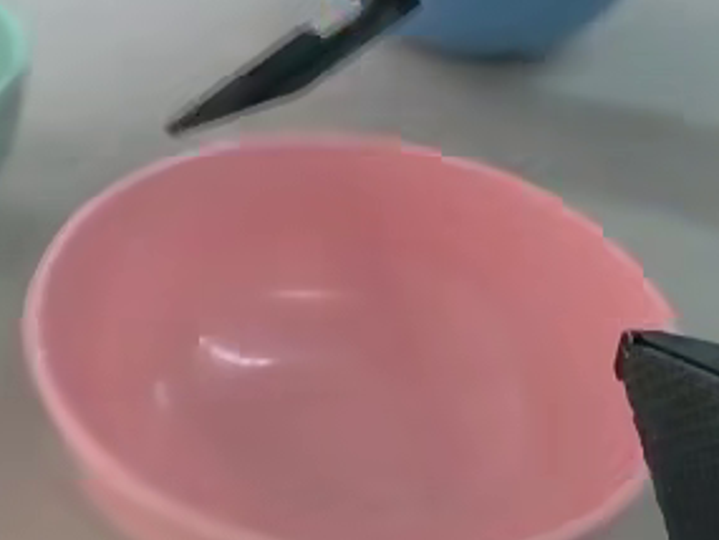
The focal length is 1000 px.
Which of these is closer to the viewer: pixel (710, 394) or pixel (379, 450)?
pixel (710, 394)
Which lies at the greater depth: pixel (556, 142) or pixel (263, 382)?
pixel (556, 142)
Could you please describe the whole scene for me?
An empty pink bowl sits on a pale grey surface and fills much of the view. Two dark gripper fingers reach in, one from the top and one from the right. Part of a blue object shows at the top, and a bit of a mint-green one is at the left edge.
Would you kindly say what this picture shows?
It shows a close-up of an empty pink bowl on a pale surface, with dark gripper fingers near its rim.
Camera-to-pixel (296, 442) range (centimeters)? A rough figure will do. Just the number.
26
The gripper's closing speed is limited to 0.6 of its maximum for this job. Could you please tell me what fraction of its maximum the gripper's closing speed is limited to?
It is limited to 0.6 of its maximum.
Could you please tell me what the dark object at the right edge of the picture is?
It is one of the gripper's fingers.
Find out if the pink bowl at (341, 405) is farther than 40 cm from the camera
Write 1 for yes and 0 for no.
0
